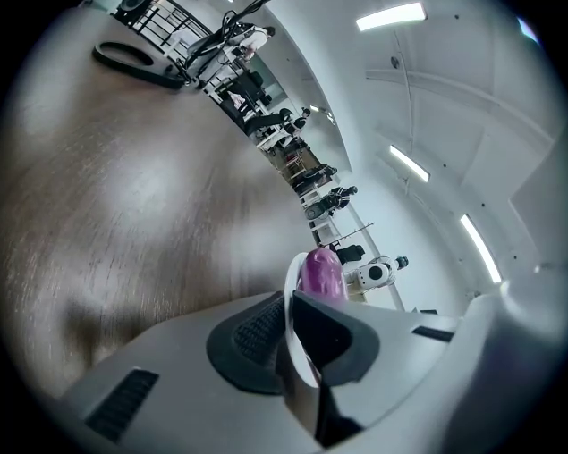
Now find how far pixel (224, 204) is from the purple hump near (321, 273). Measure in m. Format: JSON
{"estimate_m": 0.148}
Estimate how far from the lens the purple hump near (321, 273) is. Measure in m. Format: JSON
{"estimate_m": 0.122}
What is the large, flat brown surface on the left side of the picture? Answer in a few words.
A wood-grain tabletop or floor
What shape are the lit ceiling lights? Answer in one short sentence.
They are long, narrow strips.
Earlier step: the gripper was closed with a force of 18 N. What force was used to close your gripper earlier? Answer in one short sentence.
The gripper was closed with a force of 18 N.
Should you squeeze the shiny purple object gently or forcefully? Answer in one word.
Gently
